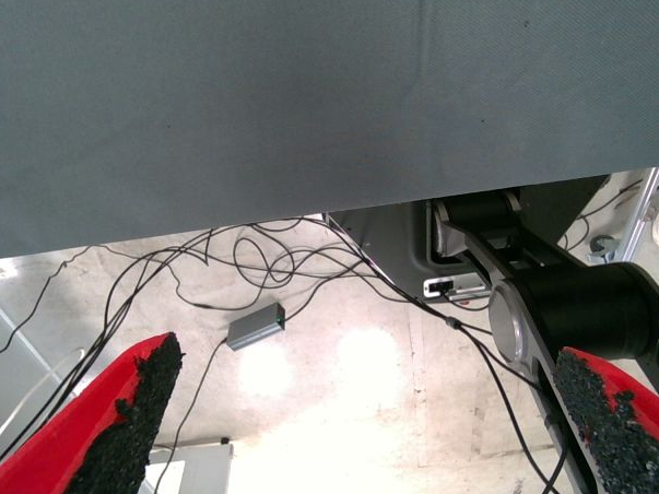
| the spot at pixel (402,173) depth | 0.23 meters |
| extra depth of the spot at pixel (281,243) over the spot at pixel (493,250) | 0.60 meters |
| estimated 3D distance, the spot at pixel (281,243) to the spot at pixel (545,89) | 1.11 meters |
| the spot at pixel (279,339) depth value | 1.53 meters |
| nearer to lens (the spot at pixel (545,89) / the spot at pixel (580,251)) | the spot at pixel (545,89) |
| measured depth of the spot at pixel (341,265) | 1.35 meters |
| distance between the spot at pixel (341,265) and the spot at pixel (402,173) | 1.13 meters |
